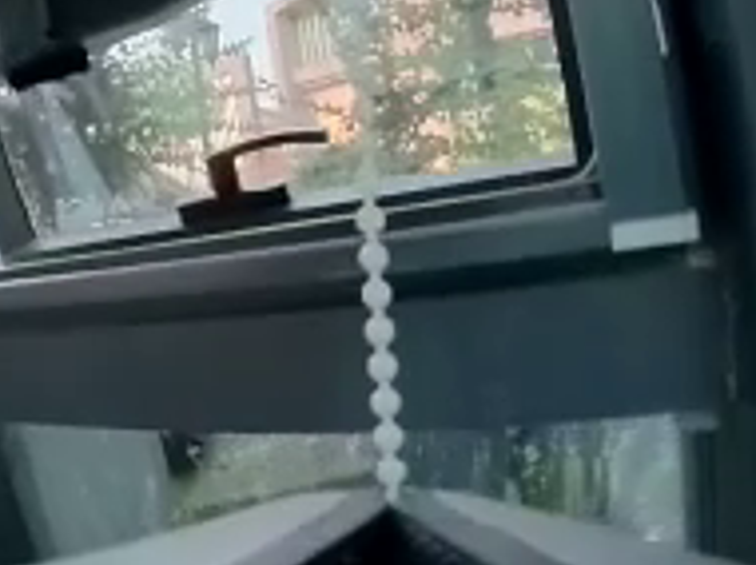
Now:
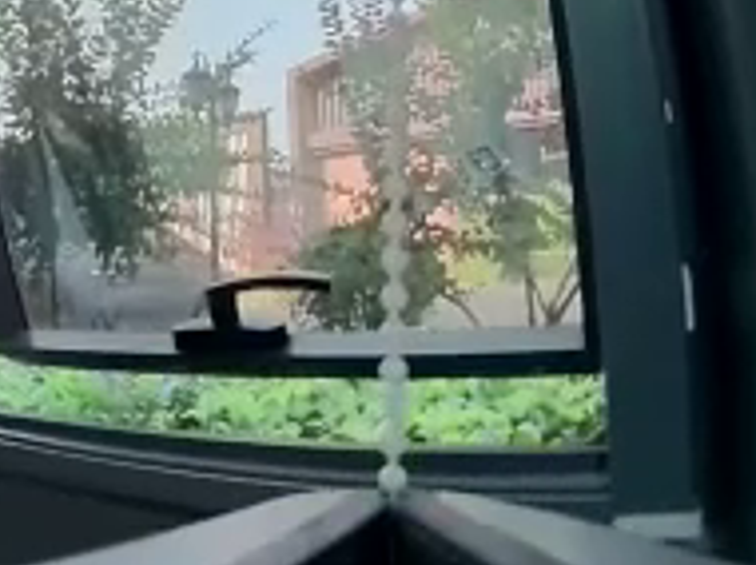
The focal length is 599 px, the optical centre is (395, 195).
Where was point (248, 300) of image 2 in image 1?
[247, 163]
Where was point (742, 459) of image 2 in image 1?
[729, 168]
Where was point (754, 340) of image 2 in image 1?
[720, 39]
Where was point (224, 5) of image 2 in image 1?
out of view
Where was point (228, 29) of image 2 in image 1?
out of view
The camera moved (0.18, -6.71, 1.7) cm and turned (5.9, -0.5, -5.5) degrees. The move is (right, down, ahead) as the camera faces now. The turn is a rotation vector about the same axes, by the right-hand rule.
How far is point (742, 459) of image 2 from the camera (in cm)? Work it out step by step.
Same point in image 1: (729, 168)
Lens distortion: too large to triangulate
Estimated depth ≈ 17.7 cm
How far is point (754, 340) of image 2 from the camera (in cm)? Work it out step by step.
Same point in image 1: (720, 39)
Lens distortion: too large to triangulate
Estimated depth ≈ 16.8 cm
